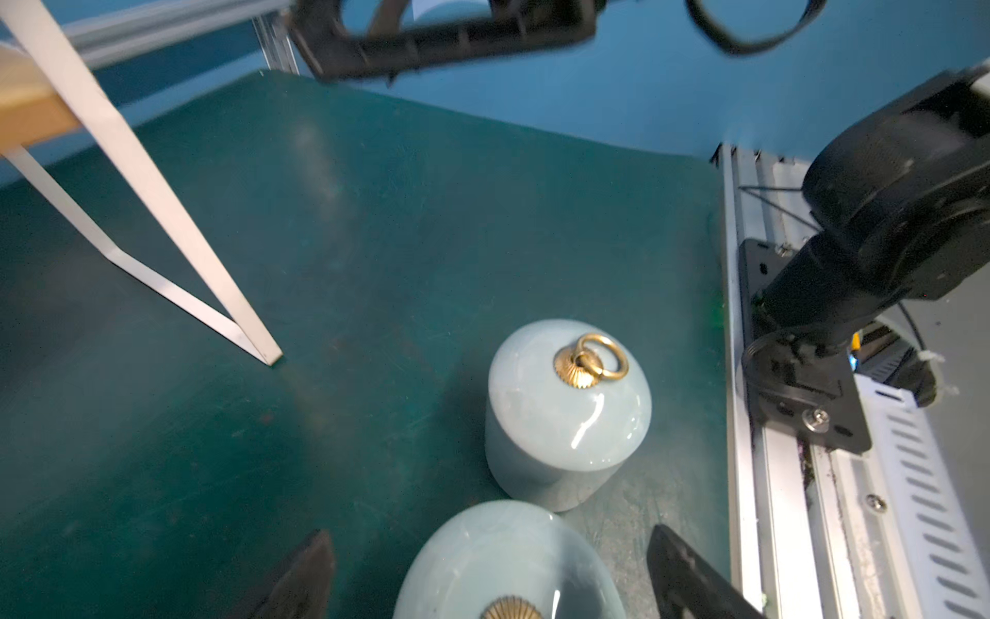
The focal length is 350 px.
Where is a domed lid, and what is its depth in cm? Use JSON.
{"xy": [579, 428], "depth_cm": 13.5}
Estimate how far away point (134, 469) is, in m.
0.189
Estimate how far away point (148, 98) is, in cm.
42.6
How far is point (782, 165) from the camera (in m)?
0.410
